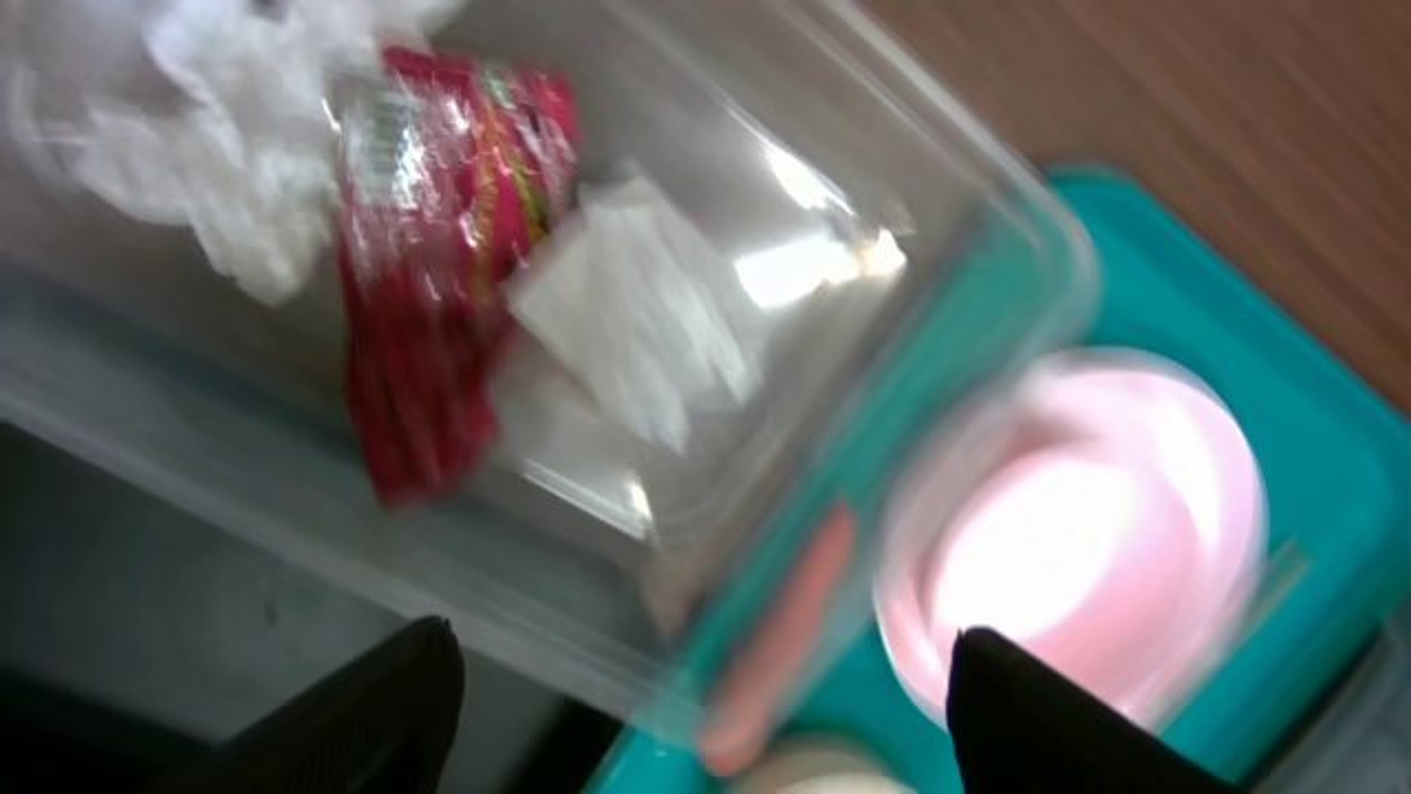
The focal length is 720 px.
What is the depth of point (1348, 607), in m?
0.365
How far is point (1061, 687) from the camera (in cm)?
7.3
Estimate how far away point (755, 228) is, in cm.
27.3
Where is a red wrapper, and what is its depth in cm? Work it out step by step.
Pixel: (464, 133)
Endpoints: (397, 500), (471, 63)
Size in pixels = √((471 − 397)² + (500 − 63)²) = 443 px
Physical size ≈ 13.3 cm
Distance = focal length × physical size / size in pixels = 720 × 13.3 / 443 = 21.6 cm
